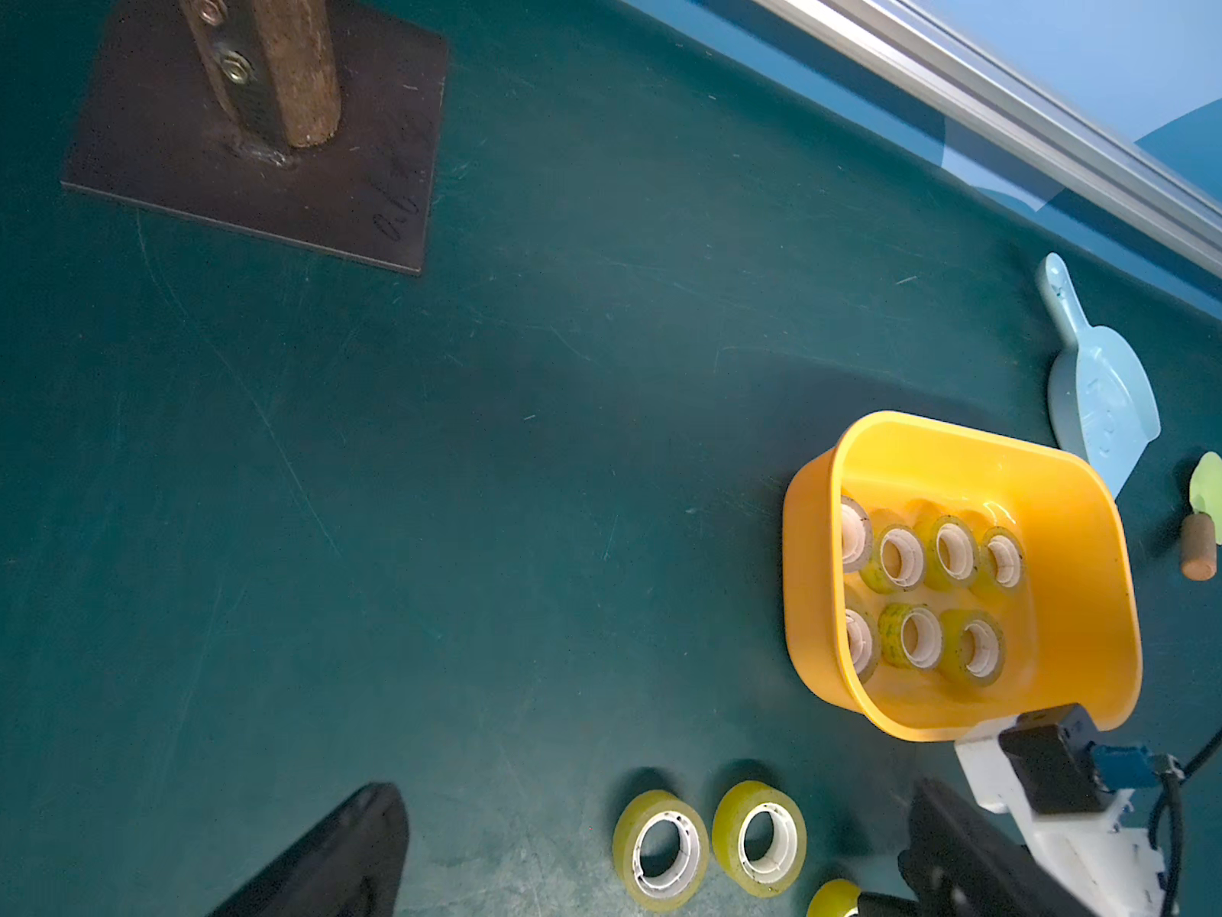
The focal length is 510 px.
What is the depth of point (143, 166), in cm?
23.2
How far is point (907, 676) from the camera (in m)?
0.329
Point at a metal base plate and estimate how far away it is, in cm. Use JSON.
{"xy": [159, 147], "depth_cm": 23.6}
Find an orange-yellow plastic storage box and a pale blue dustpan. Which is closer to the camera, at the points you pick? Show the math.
Orange-yellow plastic storage box: at (903, 460), depth ≈ 34.0 cm
Pale blue dustpan: at (1101, 396), depth ≈ 45.0 cm
Comparison: 34.0 < 45.0
Closer to the camera: orange-yellow plastic storage box
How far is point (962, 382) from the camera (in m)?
0.407
